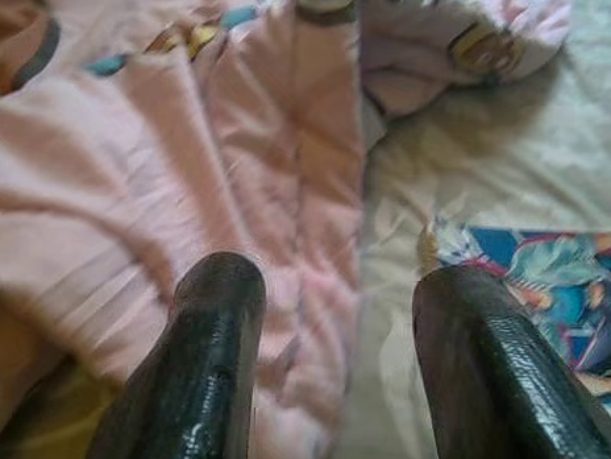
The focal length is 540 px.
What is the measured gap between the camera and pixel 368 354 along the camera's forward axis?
0.29 meters

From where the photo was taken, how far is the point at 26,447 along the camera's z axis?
244 millimetres

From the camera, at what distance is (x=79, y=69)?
0.35 m

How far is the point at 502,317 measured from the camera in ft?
0.25

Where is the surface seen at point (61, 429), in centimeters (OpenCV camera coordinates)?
(-11.7, 9.6, 24.8)

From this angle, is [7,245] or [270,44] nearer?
[7,245]

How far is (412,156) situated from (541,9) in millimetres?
261

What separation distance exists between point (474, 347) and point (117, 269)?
0.18 metres

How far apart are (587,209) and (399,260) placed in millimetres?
164

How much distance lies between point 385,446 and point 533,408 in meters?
0.23

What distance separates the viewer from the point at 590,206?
1.304ft

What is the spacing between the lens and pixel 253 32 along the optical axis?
33.8 cm

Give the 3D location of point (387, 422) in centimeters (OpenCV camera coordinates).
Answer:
(4.3, 10.1, 27.4)

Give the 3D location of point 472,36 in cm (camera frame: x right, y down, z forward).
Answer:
(11.9, -13.7, 39.1)

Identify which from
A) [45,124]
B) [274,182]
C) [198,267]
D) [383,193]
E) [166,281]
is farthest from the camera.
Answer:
[383,193]

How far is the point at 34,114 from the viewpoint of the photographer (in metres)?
0.28

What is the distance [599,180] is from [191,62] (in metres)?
0.32

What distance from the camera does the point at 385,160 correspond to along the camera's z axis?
391mm

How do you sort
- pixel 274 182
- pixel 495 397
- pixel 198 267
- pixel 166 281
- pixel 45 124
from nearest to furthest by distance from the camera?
pixel 495 397
pixel 198 267
pixel 166 281
pixel 45 124
pixel 274 182

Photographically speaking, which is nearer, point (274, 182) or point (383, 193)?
point (274, 182)

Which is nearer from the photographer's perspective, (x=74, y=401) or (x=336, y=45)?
(x=74, y=401)

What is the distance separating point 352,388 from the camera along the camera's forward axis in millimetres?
280

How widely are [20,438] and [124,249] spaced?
0.11 meters
